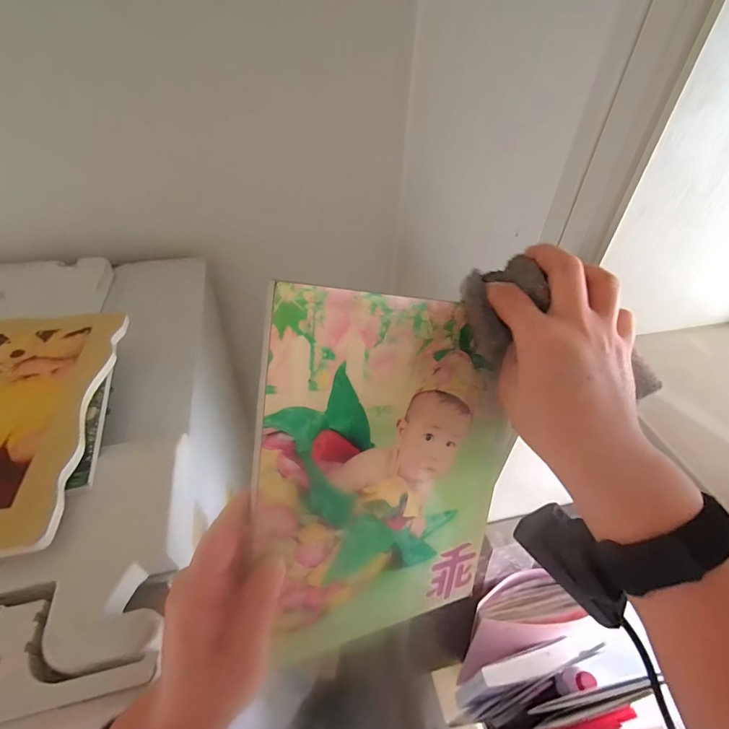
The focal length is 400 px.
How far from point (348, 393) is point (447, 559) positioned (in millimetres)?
181

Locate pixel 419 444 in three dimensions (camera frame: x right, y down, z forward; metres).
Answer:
(0.039, 0.056, 0.281)

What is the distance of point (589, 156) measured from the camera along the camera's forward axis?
12.79 inches

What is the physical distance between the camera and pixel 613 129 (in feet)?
0.994

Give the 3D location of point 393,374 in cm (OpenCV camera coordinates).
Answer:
(1.8, 0.6, 25.6)

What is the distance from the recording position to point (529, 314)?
24.7 cm

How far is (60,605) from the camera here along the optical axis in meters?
0.317

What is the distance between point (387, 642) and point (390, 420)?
1541 millimetres

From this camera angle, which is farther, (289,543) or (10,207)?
(10,207)

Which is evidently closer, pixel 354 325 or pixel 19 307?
pixel 354 325

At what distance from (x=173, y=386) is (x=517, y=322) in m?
0.456

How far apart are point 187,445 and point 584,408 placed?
0.411 m

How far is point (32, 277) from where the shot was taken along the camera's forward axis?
2.163 feet

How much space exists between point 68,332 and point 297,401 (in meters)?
0.444

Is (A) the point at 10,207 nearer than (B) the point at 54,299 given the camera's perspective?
No

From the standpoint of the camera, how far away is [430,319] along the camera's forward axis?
0.260 meters

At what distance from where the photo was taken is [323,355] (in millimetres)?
228

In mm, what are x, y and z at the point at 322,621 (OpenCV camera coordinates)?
(-29, 177, 277)

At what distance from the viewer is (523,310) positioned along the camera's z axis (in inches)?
9.84

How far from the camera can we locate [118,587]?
329 millimetres

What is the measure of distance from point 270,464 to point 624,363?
218 mm

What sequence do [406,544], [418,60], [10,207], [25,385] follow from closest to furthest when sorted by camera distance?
[406,544] < [25,385] < [418,60] < [10,207]

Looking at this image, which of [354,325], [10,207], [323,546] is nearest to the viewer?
[354,325]
